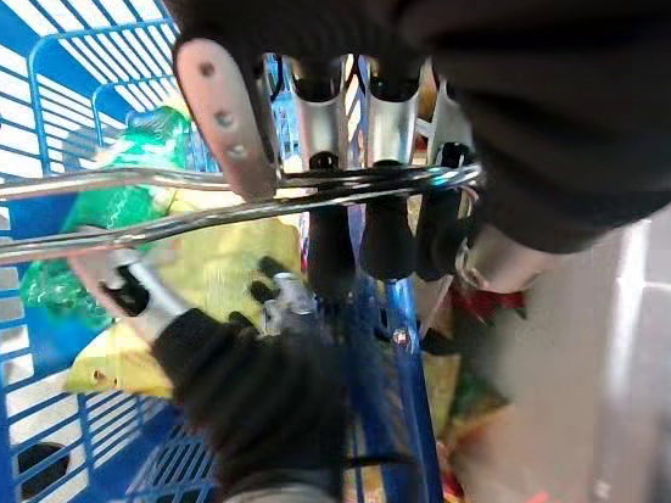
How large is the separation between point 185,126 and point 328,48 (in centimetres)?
33.0

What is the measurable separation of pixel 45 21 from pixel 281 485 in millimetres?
362

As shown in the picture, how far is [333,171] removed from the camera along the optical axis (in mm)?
125

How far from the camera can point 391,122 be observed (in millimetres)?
118

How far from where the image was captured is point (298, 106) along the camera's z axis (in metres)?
0.13

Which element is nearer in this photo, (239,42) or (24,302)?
(239,42)

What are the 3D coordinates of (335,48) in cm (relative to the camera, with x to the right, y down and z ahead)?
(0.0, -3.6, 7.0)

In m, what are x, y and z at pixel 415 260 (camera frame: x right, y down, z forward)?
(0.029, 0.003, 0.138)

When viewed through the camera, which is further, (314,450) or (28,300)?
(28,300)

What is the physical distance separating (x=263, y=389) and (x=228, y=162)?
13.2cm

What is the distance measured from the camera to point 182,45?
6.5 centimetres

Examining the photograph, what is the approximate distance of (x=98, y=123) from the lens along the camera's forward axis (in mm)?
348

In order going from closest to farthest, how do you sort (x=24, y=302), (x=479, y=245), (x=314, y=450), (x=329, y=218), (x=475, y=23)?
1. (x=475, y=23)
2. (x=479, y=245)
3. (x=329, y=218)
4. (x=314, y=450)
5. (x=24, y=302)

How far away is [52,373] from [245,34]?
12.06 inches

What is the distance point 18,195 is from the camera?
118 mm

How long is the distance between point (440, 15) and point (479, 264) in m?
0.07

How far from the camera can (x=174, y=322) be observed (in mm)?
197

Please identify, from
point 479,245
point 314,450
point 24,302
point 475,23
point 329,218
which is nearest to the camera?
point 475,23

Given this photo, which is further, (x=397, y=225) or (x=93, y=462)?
(x=93, y=462)

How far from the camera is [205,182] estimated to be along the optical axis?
12.1cm

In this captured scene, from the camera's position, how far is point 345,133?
13.2 centimetres

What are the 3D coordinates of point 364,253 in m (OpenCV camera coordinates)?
(0.011, 0.001, 0.140)
